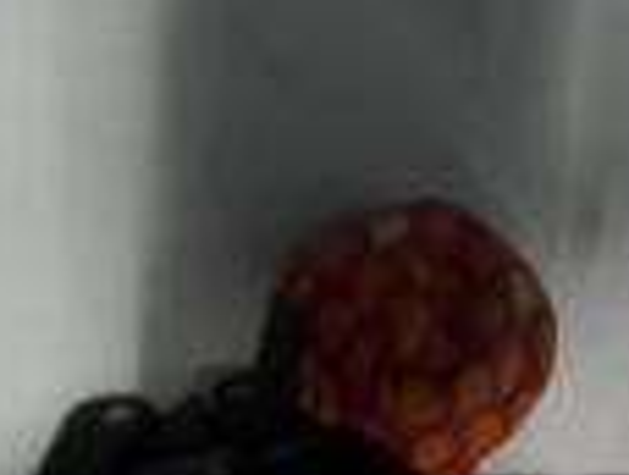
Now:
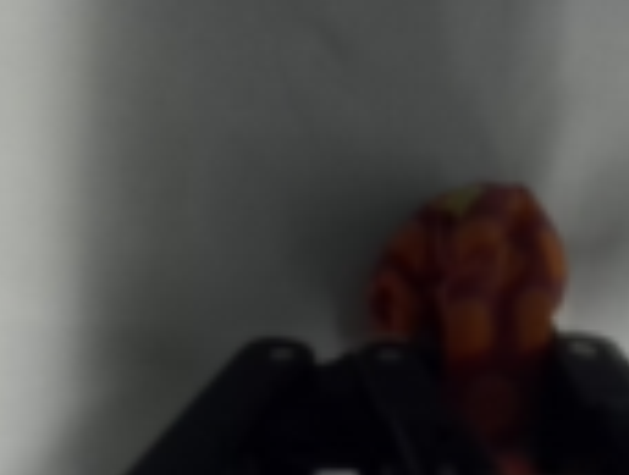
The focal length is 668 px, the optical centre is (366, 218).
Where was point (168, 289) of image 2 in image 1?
[146, 282]
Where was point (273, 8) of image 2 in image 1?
[231, 46]
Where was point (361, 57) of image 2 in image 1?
[307, 86]
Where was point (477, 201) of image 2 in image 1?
[396, 212]
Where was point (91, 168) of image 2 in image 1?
[81, 181]
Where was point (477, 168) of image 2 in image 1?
[410, 180]
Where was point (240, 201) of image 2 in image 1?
[205, 208]
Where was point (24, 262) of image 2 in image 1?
[28, 259]
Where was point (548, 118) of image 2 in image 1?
[474, 136]
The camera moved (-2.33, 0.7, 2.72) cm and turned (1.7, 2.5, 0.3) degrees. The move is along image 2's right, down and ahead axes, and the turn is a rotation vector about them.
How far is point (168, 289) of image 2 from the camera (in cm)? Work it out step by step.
Match in image 1: (146, 282)
Lens distortion: small
With the camera's turn undone = (146, 282) rotated by (-1.7, -2.5, -0.3) degrees = (113, 304)
Disparity in x = 113 - 168 = -55 px
Pixels from centre = 113 - 366 = -253 px
Depth = (focal length * move right - pixels from centre * move ahead) / disparity = (668 * (-2.33) - (-253) * 2.72) / (-55) = (-1556.44 - (-688.16)) / (-55) = -868.28 / (-55) = 15.8 cm
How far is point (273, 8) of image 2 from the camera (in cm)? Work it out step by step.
Match in image 1: (231, 46)
Lens distortion: small
With the camera's turn undone = (231, 46) rotated by (-1.7, -2.5, -0.3) degrees = (201, 66)
Disparity in x = 201 - 273 = -72 px
Pixels from centre = 201 - 366 = -165 px
Depth = (focal length * move right - pixels from centre * move ahead) / disparity = (668 * (-2.33) - (-165) * 2.72) / (-72) = (-1556.44 - (-448.8)) / (-72) = -1107.64 / (-72) = 15.4 cm
